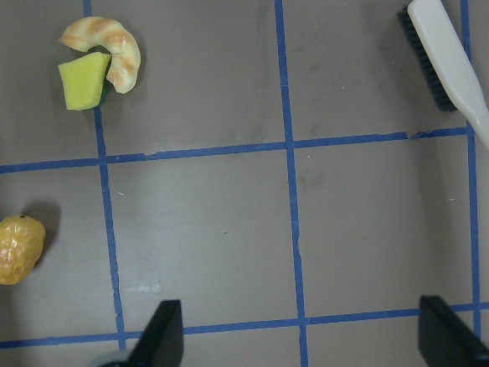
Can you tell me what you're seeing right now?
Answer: I see a grey surface divided by blue lines into a grid, with a yellow-green block beside a curved shrimp-like item, a rounded yellowish-brown object at the left, and a white-handled brush with dark bristles at the upper right.
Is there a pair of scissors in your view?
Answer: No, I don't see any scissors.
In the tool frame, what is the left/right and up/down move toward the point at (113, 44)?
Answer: 204 mm left, 176 mm up
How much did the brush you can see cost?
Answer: I can't tell what the brush cost just from looking at it.
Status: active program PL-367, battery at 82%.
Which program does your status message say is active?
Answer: The active program is PL-367.
